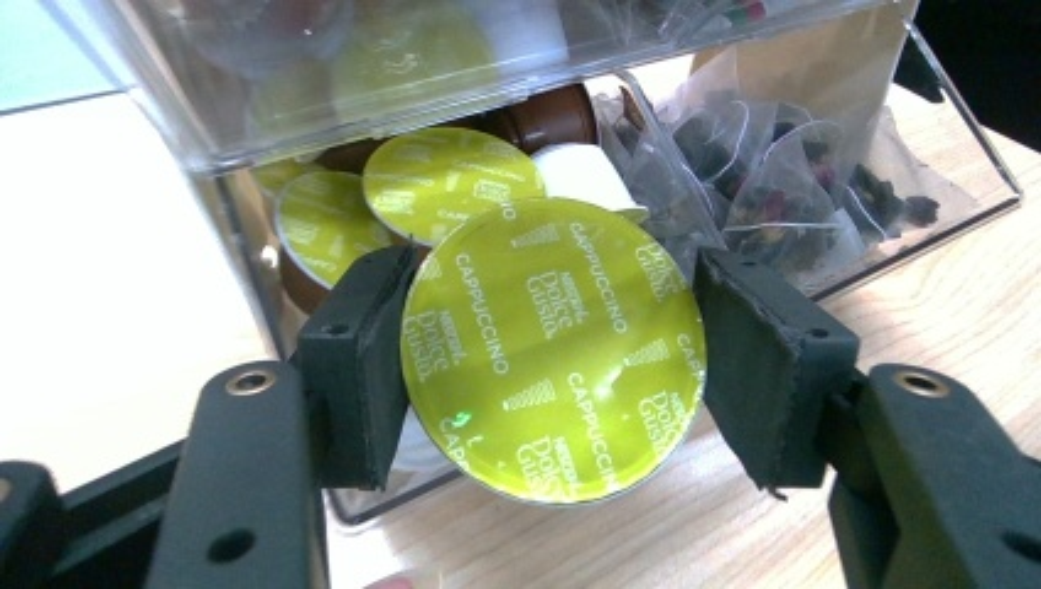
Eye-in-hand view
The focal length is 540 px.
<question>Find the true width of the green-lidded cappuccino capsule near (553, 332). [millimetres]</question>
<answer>roughly 48 mm</answer>
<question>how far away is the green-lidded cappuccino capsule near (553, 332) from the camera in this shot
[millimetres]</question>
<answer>roughly 82 mm</answer>
